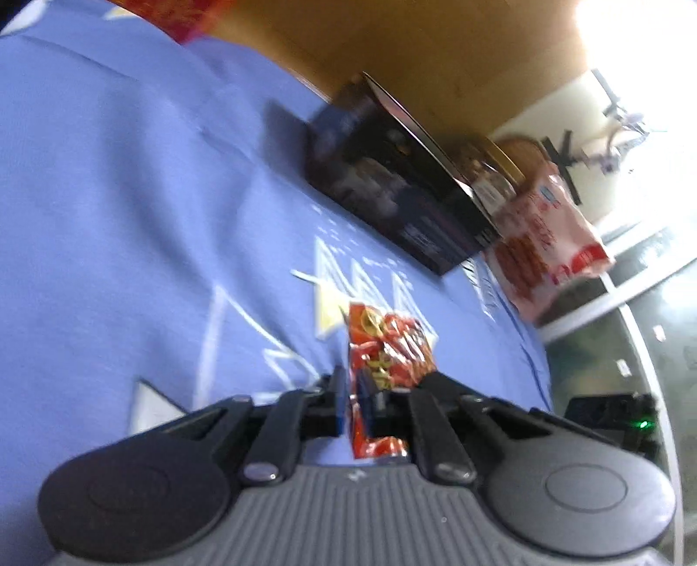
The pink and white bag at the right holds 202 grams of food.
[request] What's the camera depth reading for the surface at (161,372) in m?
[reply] 0.096
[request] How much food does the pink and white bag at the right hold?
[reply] 202 grams
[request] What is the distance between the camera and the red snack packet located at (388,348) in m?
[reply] 0.186
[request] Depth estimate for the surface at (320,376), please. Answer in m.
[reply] 0.151
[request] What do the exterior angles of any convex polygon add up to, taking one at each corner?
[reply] They always add up to 360 degrees.
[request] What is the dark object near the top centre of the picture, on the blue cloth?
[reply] It is a dark box with printing on its sides.
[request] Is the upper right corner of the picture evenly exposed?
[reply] No, the upper right corner is washed out by very bright light.
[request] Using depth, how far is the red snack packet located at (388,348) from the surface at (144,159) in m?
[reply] 0.167
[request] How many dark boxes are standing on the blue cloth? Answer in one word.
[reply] One
